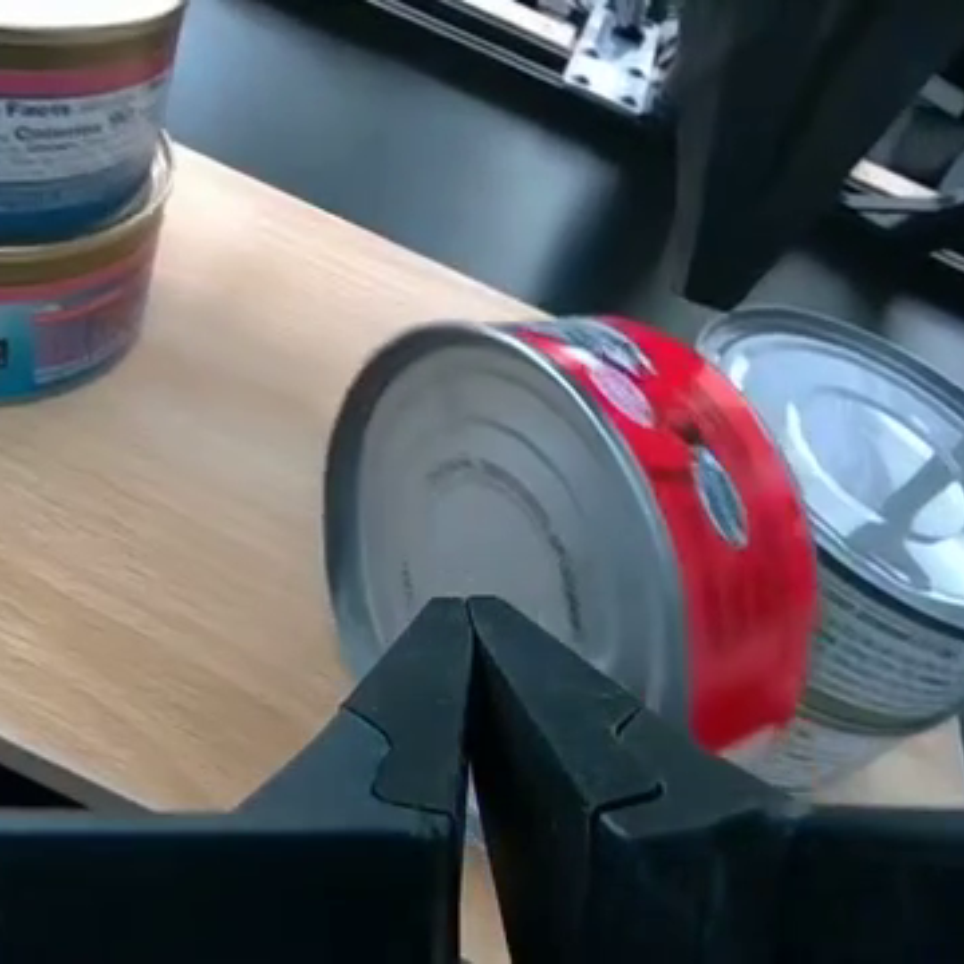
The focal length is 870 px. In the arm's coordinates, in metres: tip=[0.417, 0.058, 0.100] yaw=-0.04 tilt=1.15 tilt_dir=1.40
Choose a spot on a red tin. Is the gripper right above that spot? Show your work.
Red tin: pixel (684, 510)
Spot straight below the gripper: (356, 835)
Gap right in the image ≈ 0.020 m
Gap up in the image ≈ 0.009 m
Image right, in the arm's axes = (cos(yaw), sin(yaw)) = (cos(-0.04), sin(-0.04)) = (0.999, -0.040)
Image up, in the arm's axes = (-sin(yaw), cos(yaw)) = (0.040, 0.999)
Move = gap right · image right + gap up · image up = 0.020 · (0.999, -0.040) + 0.009 · (0.040, 0.999) = (0.020, 0.008) m
Target = tip + move = (0.417, 0.058) + (0.020, 0.008) = (0.437, 0.066) m
Length of the move = √(0.020² + 0.008²) = 0.022 m
Lined up (within 0.02 m)? 0.022 ≥ 0.02, so no
